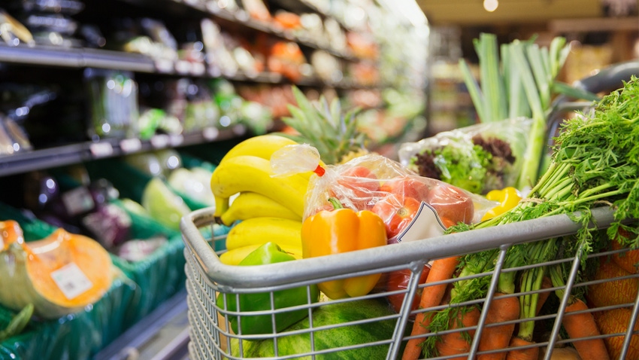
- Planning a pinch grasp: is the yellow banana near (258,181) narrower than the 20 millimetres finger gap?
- No
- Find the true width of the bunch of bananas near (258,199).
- 123 millimetres
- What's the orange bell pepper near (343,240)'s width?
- 82 millimetres
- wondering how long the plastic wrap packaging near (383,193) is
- 236 millimetres
